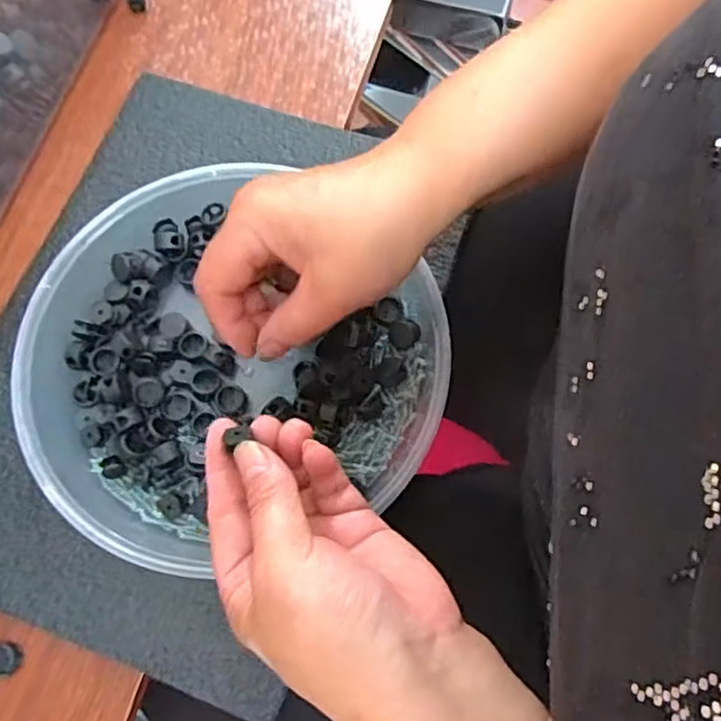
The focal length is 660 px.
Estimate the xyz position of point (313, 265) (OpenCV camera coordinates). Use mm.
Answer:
(-19, -40, 285)

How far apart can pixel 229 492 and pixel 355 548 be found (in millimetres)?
59

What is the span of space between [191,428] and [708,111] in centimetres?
30.8

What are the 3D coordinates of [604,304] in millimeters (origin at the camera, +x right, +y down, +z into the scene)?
(68, -15, 177)

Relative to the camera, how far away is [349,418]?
373mm

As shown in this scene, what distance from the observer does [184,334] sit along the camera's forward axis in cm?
40.0

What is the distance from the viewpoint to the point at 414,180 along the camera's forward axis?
280mm

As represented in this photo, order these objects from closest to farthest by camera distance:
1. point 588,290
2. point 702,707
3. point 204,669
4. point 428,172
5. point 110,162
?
point 702,707, point 588,290, point 428,172, point 204,669, point 110,162

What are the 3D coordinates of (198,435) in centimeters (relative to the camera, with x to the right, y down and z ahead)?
(-9.1, 4.3, 38.2)

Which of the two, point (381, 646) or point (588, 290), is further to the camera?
point (381, 646)

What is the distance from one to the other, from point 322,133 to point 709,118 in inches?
12.59

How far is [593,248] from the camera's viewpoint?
19.0 centimetres

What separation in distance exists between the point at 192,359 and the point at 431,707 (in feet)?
0.80

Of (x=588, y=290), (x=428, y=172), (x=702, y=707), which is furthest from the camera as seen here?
(x=428, y=172)

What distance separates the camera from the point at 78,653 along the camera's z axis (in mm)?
366

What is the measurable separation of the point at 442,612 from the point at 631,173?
0.557ft

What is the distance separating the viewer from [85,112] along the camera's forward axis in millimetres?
490

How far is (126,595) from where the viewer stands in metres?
0.37

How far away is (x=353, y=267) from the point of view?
28.3cm

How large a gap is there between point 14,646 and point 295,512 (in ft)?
0.73

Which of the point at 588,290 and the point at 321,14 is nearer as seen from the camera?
the point at 588,290

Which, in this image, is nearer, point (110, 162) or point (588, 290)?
point (588, 290)

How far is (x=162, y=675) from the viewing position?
0.35 m
